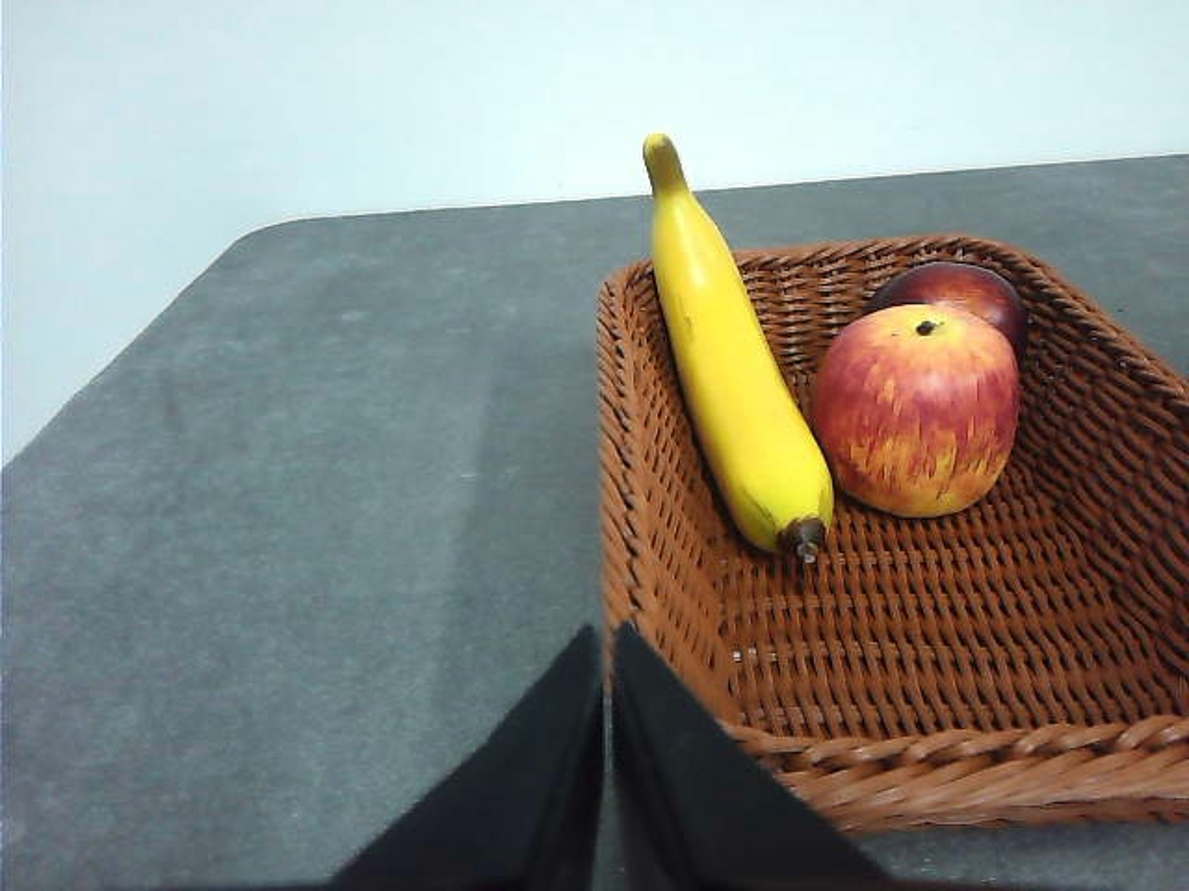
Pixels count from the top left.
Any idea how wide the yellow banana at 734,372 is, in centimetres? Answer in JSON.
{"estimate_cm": 3.6}

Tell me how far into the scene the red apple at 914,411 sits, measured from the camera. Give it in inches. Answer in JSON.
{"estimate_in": 10.9}

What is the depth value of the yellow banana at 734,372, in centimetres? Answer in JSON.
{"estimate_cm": 31.6}

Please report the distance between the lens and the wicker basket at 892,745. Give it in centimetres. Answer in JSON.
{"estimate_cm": 17.5}

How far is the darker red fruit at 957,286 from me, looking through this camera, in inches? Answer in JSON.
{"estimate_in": 13.2}

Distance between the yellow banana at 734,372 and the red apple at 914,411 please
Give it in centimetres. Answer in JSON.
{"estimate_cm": 6.8}

